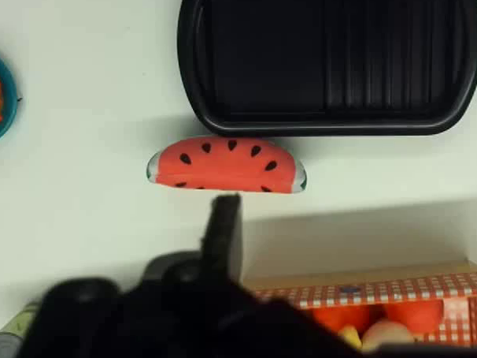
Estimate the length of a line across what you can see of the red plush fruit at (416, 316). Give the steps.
Actual size ≈ 4.8 cm
Opposite edges: (390, 319), (443, 315)
Apparent size = √((443 - 390)² + (319 - 315)²) = 53 px
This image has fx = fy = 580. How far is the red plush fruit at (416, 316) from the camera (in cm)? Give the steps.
Depth = focal length · actual size / apparent size = 580 · 4.8 / 53 = 52.5 cm
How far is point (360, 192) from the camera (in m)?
0.54
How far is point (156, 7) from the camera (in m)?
0.53
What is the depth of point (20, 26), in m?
0.55
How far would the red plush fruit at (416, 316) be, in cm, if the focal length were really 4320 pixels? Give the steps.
Depth = focal length · actual size / apparent size = 4320 · 4.8 / 53 = 391.2 cm
